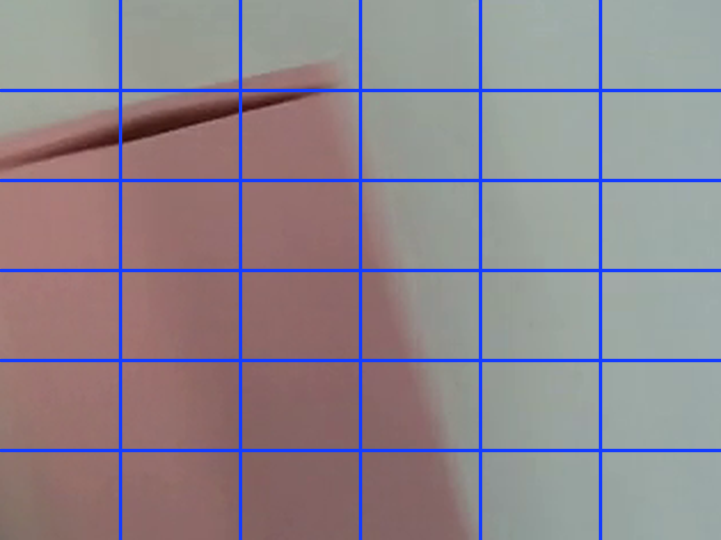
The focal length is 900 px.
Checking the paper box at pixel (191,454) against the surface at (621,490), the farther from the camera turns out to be the surface at (621,490).
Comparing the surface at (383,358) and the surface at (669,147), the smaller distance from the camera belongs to the surface at (383,358).
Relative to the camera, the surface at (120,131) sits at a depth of 19.3 centimetres.
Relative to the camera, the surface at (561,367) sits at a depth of 33.3 centimetres.
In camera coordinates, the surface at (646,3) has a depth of 38.2 centimetres.
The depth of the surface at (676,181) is 38.5 centimetres.
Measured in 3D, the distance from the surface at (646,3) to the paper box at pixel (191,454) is 28.8 centimetres.
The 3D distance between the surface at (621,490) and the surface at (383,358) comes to 16.6 centimetres.
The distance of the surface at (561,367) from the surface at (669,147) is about 11.4 centimetres.
